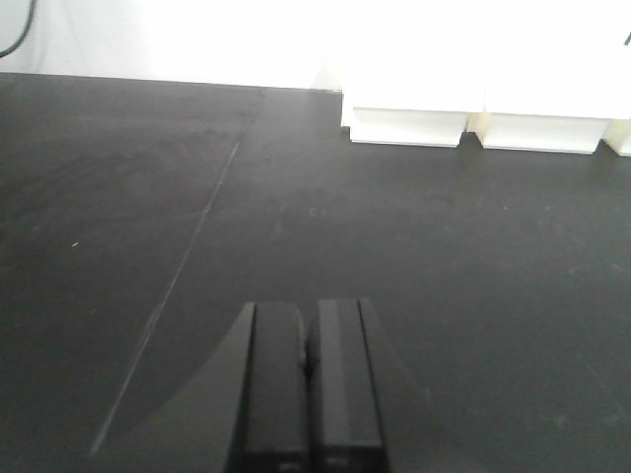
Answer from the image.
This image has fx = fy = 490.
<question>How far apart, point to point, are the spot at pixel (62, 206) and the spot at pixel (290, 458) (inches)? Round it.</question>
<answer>17 in</answer>
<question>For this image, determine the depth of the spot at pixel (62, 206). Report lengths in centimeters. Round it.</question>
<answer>44 cm</answer>
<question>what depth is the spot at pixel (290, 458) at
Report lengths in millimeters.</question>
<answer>72 mm</answer>
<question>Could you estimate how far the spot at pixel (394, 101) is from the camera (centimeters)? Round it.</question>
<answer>54 cm</answer>
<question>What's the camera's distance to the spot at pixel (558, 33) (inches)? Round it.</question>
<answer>27 in</answer>
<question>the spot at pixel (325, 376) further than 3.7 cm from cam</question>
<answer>Yes</answer>
